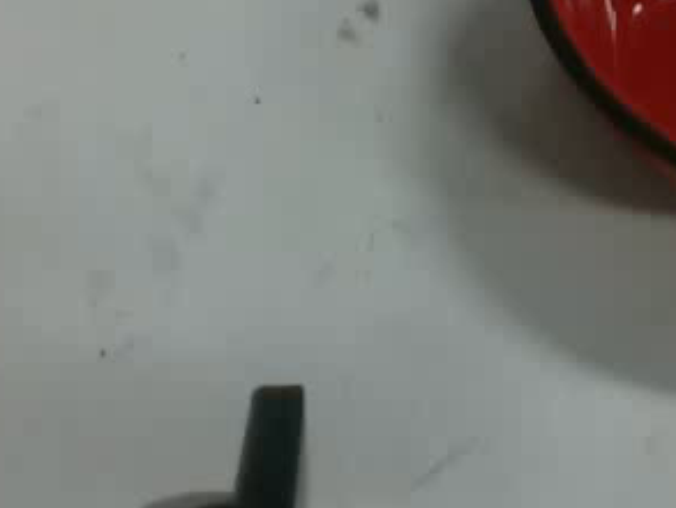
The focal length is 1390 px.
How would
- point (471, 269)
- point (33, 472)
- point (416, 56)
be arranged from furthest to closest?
point (416, 56)
point (471, 269)
point (33, 472)

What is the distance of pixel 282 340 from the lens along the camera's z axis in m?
0.374

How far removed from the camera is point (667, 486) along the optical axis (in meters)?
0.362

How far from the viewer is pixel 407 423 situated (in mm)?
366

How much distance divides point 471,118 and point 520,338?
0.230ft

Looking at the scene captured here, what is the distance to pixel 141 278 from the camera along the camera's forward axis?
1.248ft

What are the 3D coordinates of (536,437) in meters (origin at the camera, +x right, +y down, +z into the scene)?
(0.052, 0.048, 0.366)

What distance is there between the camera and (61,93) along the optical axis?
0.405m

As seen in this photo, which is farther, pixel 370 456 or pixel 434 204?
pixel 434 204

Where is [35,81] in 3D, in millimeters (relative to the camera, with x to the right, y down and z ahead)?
(-88, -50, 406)

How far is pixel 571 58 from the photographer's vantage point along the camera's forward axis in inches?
13.68

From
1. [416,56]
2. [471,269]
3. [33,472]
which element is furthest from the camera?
[416,56]

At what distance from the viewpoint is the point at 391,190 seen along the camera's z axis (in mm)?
396

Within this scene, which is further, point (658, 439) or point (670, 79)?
point (670, 79)

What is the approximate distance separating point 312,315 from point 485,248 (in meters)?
0.053

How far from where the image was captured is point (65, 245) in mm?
384

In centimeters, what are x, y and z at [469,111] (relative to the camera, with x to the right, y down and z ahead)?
(3.9, -4.2, 40.9)

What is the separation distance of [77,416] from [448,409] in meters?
0.096

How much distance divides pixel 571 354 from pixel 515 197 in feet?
0.162

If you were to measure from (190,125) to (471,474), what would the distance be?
12.8 centimetres

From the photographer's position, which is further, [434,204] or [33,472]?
[434,204]

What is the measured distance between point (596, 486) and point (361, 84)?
0.135 m

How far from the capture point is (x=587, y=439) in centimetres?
36.6
